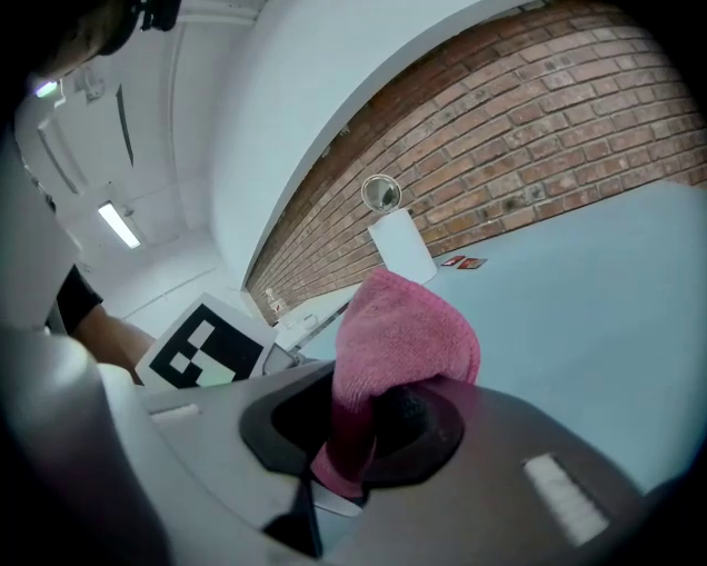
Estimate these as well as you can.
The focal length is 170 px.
Estimate the distance between the camera and the point at [497, 228]. Give it in mm.
~425 mm.

How far does the point at [223, 237] lie from the point of view of this shot in mm?
~2087 mm.

What depth would a depth sensor at the camera report for the point at [442, 227] in mm?
~546 mm.

In this photo, does the point at [201, 305] lie less than 45 mm from the point the shot was taken from?
No.

